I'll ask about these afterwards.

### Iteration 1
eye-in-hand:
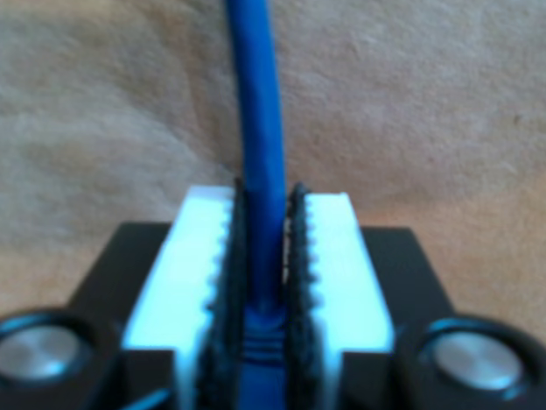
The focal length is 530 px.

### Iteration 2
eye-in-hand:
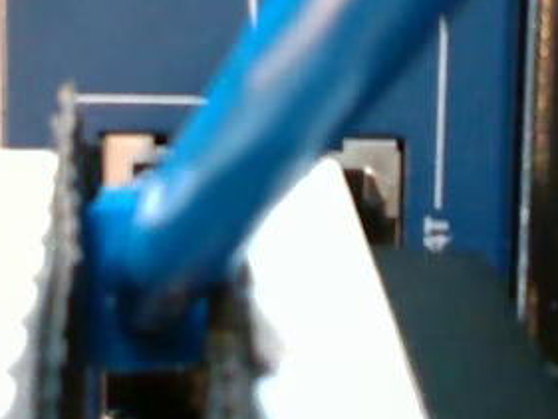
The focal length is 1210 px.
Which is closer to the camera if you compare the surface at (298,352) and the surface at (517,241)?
the surface at (298,352)
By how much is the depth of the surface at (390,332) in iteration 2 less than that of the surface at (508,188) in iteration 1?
0.027 meters
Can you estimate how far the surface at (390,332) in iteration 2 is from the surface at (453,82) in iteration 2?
0.033 meters
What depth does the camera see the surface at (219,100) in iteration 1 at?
0.102 meters
